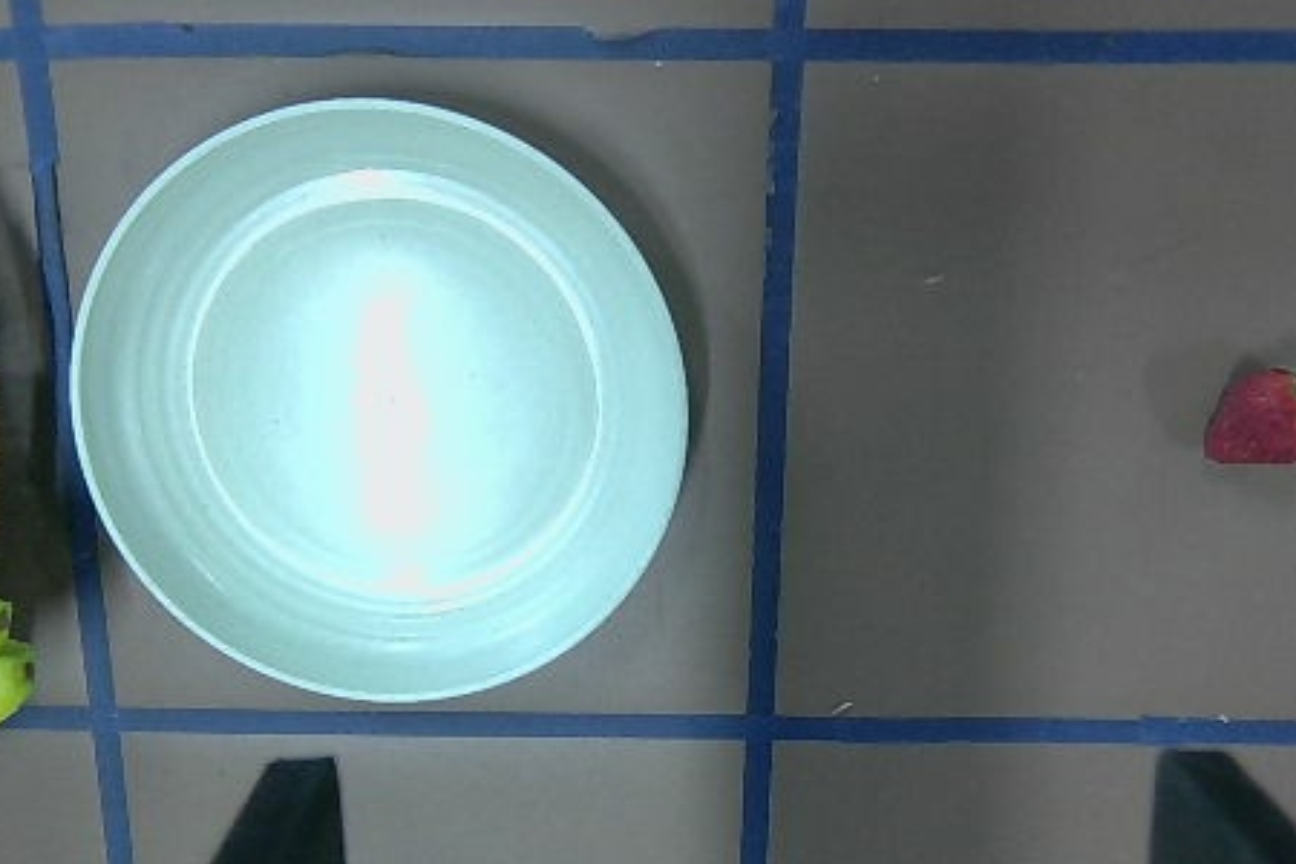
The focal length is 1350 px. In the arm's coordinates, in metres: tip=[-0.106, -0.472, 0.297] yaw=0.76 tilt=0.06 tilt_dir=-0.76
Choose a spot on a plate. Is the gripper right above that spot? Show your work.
Plate: pixel (378, 393)
Where the gripper would land: (699, 333)
Gap right in the image: about -0.107 m
Gap up in the image: about -0.017 m
Image right, in the arm's axes = (cos(yaw), sin(yaw)) = (cos(0.76), sin(0.76)) = (0.725, 0.689)
Image up, in the arm's axes = (-sin(yaw), cos(yaw)) = (-0.689, 0.725)
Move = gap right * image right + gap up * image up = -0.107 * (0.725, 0.689) + (-0.017) * (-0.689, 0.725) = (-0.066, -0.086) m
New position = tip + move = (-0.106, -0.472) + (-0.066, -0.086) = (-0.172, -0.558) m
Distance to move = sqrt((-0.066)^2 + (-0.086)^2) = 0.108 m
Lined up (within 0.02 m)? 0.108 >= 0.02, so no
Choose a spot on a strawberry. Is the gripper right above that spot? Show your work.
Strawberry: pixel (1274, 413)
Where the gripper would land: (699, 333)
Gap right in the image: about 0.181 m
Gap up in the image: about -0.024 m
Image right, in the arm's axes = (cos(yaw), sin(yaw)) = (cos(0.76), sin(0.76)) = (0.725, 0.689)
Image up, in the arm's axes = (-sin(yaw), cos(yaw)) = (-0.689, 0.725)
Move = gap right * image right + gap up * image up = 0.181 * (0.725, 0.689) + (-0.024) * (-0.689, 0.725) = (0.148, 0.107) m
New position = tip + move = (-0.106, -0.472) + (0.148, 0.107) = (0.042, -0.365) m
Distance to move = sqrt(0.148^2 + 0.107^2) = 0.183 m
Lined up (within 0.02 m)? 0.183 >= 0.02, so no
